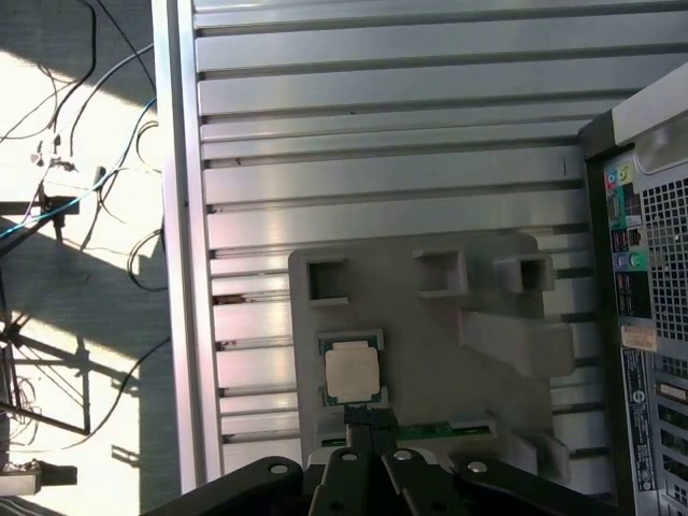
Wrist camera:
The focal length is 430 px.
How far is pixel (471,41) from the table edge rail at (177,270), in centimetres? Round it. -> 33
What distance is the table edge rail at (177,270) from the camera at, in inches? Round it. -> 14
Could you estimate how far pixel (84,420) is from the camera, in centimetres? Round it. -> 117
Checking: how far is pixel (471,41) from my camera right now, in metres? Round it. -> 0.38
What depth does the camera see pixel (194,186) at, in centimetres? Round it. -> 37
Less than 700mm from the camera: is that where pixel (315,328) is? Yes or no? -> Yes
